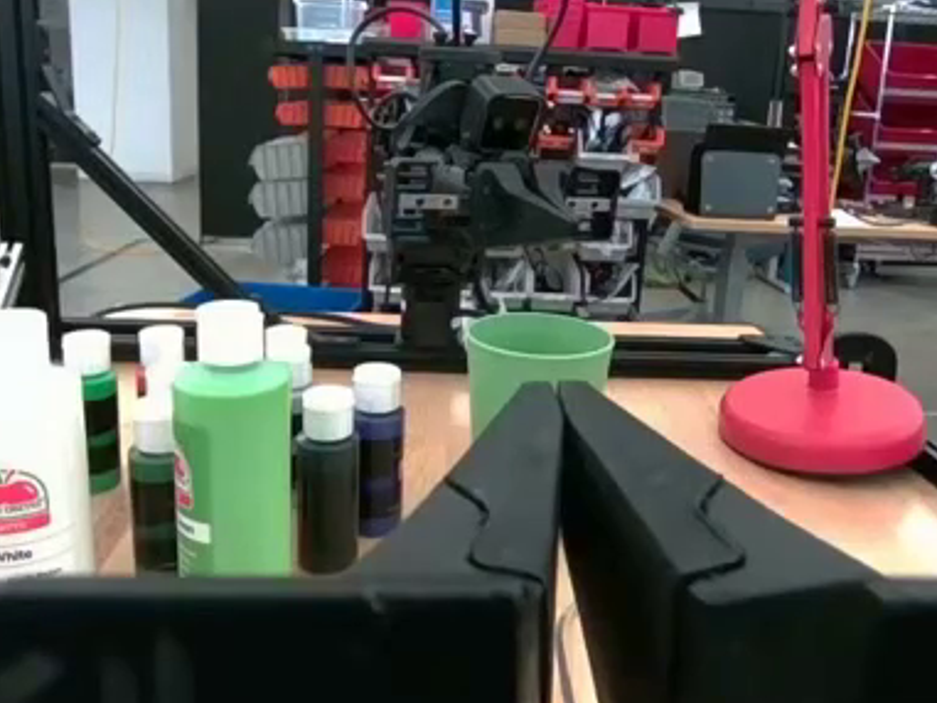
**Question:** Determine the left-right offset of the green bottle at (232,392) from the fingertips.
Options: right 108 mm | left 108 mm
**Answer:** left 108 mm

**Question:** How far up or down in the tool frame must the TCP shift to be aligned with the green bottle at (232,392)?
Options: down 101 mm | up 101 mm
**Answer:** down 101 mm

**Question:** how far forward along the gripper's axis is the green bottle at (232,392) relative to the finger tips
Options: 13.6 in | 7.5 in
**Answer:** 7.5 in

